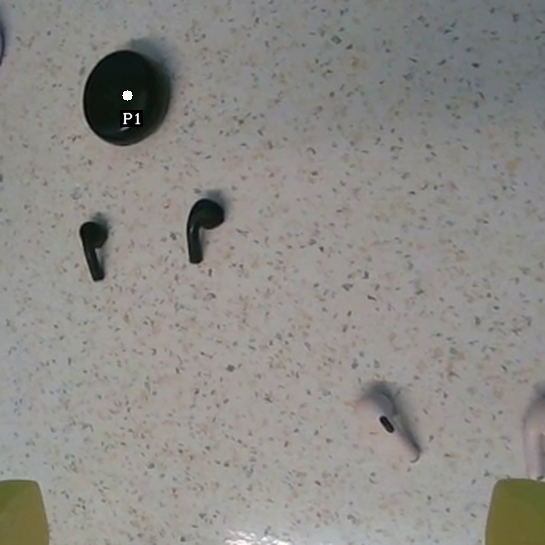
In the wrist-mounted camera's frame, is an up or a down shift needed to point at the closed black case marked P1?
up
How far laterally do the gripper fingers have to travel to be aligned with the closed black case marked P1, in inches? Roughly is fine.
3 in left
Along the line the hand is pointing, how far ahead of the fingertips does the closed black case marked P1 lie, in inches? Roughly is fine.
10 in
